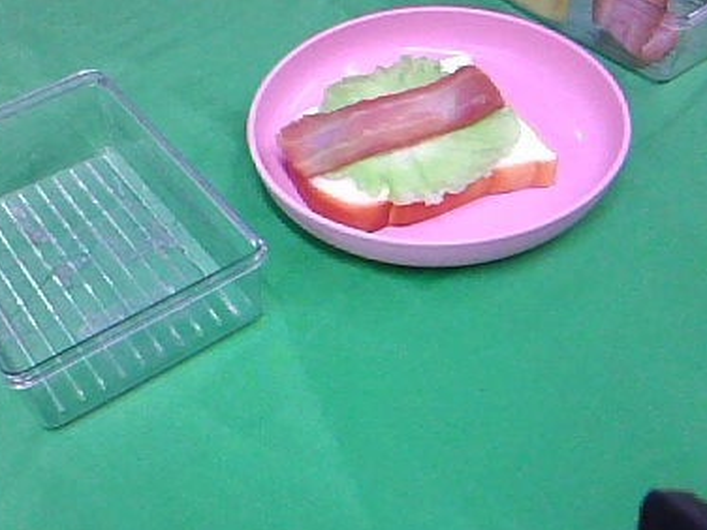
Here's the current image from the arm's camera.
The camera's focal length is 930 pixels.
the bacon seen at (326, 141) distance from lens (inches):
20.3
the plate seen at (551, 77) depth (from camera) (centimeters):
56.0
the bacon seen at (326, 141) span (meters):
0.126
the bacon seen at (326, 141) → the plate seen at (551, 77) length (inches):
5.9
